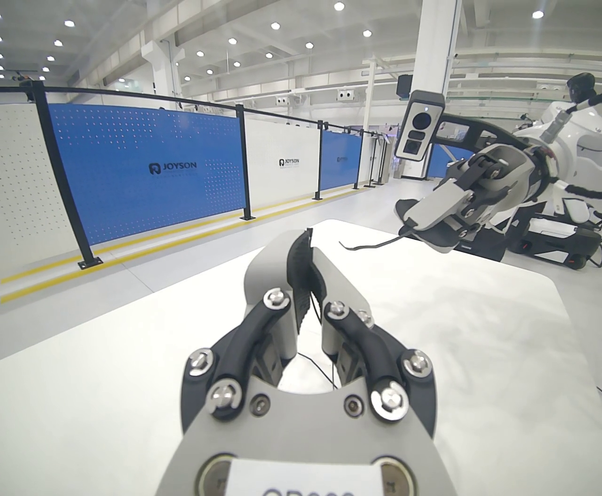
Based on this photo, what's the distance between pixel (137, 114) and pixel (315, 4) in m?
Answer: 4.26
Compare pixel (516, 251) with pixel (353, 355): which one is closer to the camera?
Answer: pixel (353, 355)
Where along the depth axis is pixel (137, 114), counting from the camera in m?
Answer: 1.51
How far away does pixel (319, 381) sit from the point where this was shot in m?
Answer: 0.25
camera to pixel (333, 50) longer than camera to pixel (315, 4)? Answer yes or no.
Answer: Yes
What distance separates pixel (333, 50) from pixel (319, 381) in m?
Answer: 6.21
Compute the norm of the vector from pixel (290, 365) to pixel (353, 355). In m, please.
Answer: 0.21
